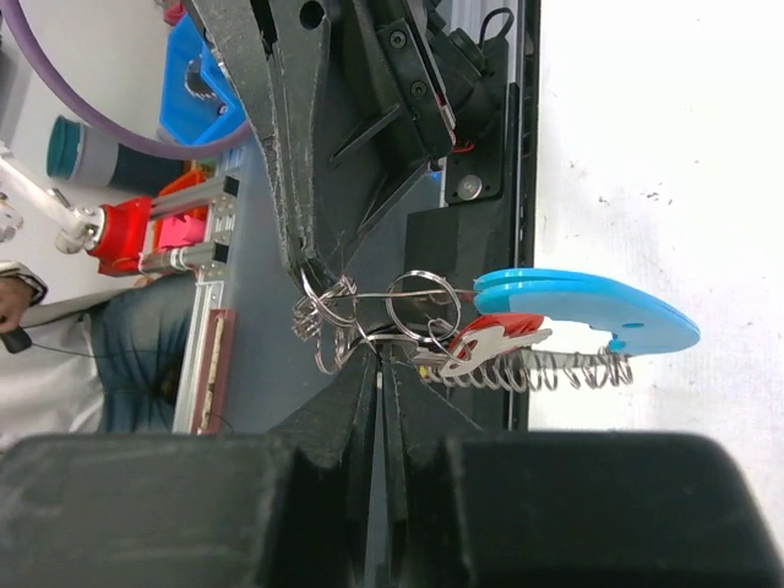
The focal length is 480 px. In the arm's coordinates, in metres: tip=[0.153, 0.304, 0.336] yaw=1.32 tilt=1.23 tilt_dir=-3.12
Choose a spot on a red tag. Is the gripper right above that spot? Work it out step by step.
Red tag: at (520, 324)
Spot straight below the gripper: (619, 399)
Gap right in the image: about 0.036 m, ignoring height (the point only appears left of the landing spot because of the viewpoint)
Gap up in the image: about 0.009 m
Image right, in the arm's axes = (cos(yaw), sin(yaw)) = (cos(1.32), sin(1.32)) = (0.248, 0.969)
Image up, in the arm's axes = (-sin(yaw), cos(yaw)) = (-0.969, 0.248)
Move = gap right * image right + gap up * image up = 0.036 * (0.248, 0.969) + 0.009 * (-0.969, 0.248) = (0.000, 0.037) m
Goal = tip + move = (0.153, 0.304) + (0.000, 0.037) = (0.153, 0.341) m
Distance to move = sqrt(0.000^2 + 0.037^2) = 0.037 m
Lined up (within 0.02 m)? 0.037 >= 0.02, so no
